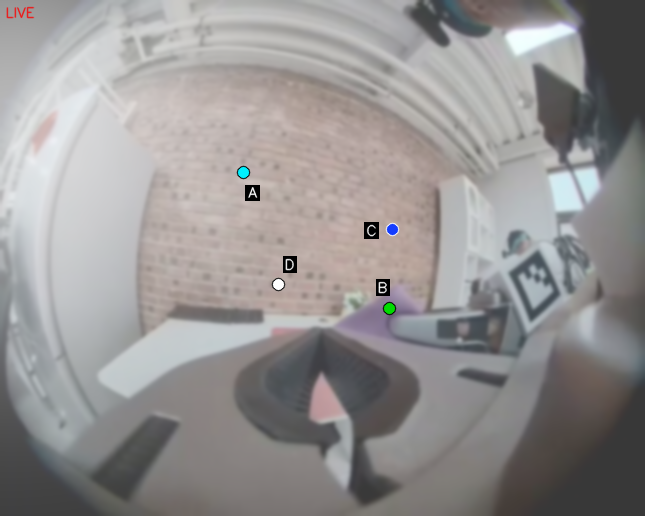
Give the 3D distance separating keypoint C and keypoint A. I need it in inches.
40.8 in
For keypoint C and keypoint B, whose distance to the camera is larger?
Keypoint C
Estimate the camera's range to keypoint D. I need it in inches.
31.6 in
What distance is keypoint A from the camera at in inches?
28.4 in
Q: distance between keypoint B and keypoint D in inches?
28.2 in
